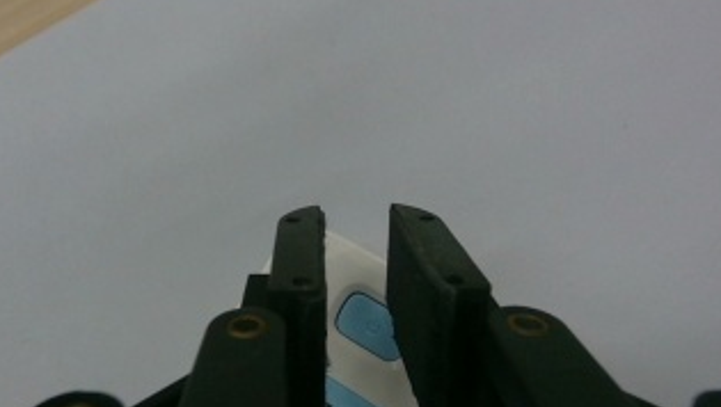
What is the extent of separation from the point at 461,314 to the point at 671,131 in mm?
118

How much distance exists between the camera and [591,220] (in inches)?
5.96

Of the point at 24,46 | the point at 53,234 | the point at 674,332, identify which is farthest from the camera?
the point at 24,46

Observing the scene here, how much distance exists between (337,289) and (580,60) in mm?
111

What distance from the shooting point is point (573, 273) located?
148 millimetres

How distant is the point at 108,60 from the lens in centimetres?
19.4

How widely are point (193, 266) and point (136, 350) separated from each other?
33 mm

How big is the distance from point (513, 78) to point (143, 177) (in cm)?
13.3

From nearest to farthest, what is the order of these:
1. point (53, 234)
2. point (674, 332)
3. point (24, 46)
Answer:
point (674, 332) → point (53, 234) → point (24, 46)

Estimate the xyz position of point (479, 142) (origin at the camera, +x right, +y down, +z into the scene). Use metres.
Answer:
(0.037, -0.019, 0.163)

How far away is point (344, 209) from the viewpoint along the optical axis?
16.2 centimetres

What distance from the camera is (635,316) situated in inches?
5.60

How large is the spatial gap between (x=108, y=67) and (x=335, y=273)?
139 mm

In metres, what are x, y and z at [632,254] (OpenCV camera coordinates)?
(0.077, 0.015, 0.147)

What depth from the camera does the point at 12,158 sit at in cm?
18.6

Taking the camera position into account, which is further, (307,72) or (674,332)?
(307,72)

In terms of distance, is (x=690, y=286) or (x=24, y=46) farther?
(x=24, y=46)

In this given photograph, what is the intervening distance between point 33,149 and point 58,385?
0.302ft

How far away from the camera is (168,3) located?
19.8cm

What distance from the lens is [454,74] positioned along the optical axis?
171 mm

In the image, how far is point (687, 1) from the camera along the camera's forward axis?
0.169m

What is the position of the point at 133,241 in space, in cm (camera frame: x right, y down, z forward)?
(-8.0, 1.3, 16.8)

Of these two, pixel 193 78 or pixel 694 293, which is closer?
pixel 694 293
